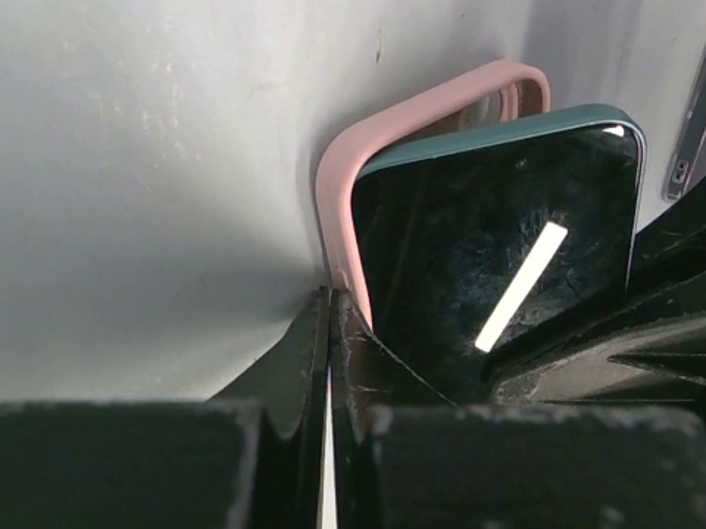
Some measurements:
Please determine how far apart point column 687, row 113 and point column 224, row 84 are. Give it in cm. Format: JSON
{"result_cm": 26.6}
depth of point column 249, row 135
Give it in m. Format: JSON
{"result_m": 0.118}
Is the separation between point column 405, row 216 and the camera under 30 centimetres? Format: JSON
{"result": true}
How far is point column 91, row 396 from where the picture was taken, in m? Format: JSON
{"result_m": 0.118}
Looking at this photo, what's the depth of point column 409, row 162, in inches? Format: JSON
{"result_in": 5.0}
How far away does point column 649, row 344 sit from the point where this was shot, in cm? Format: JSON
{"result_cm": 16.2}
